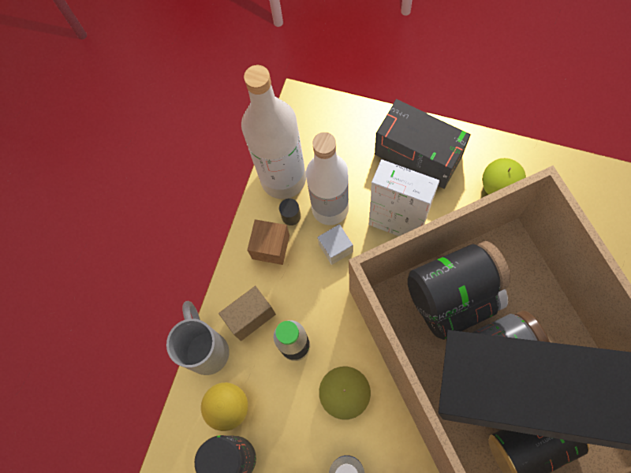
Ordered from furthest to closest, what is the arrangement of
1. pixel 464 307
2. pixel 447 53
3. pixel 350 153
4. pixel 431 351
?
pixel 447 53, pixel 350 153, pixel 431 351, pixel 464 307

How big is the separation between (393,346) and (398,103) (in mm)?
400

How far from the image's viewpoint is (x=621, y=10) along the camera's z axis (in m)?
1.808

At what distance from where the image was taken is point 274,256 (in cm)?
94.0

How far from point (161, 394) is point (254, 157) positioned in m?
0.873

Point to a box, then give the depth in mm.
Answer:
[247, 313], 895 mm

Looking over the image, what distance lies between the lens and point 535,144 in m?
1.019

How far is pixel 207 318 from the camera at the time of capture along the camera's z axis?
3.146 feet

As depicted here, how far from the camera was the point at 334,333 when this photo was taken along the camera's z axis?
940 millimetres

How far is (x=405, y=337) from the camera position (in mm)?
930

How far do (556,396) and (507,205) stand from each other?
27.2 centimetres

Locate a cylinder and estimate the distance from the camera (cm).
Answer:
[289, 211], 96.4 cm

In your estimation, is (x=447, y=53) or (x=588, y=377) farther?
(x=447, y=53)

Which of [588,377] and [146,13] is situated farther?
[146,13]

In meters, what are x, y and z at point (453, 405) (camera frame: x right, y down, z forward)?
(0.167, 0.204, 0.750)

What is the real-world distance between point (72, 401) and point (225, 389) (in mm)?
854

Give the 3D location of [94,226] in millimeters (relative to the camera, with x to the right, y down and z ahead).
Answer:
(-600, -27, 1689)

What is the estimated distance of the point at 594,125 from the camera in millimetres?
1699

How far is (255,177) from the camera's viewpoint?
1028 millimetres
